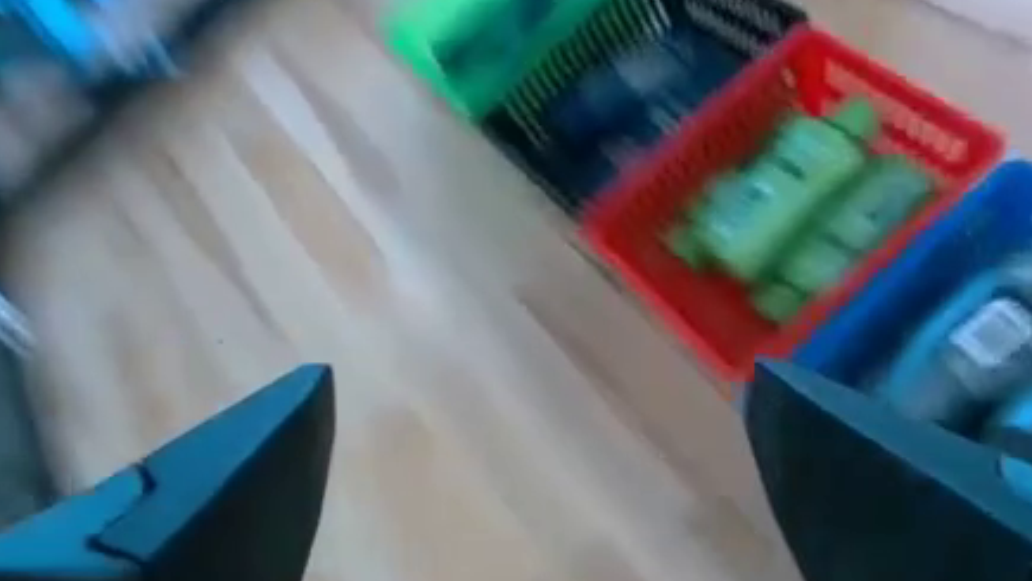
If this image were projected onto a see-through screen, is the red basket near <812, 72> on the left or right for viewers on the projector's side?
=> Right
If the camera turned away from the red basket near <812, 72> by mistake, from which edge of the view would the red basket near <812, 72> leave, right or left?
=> Right
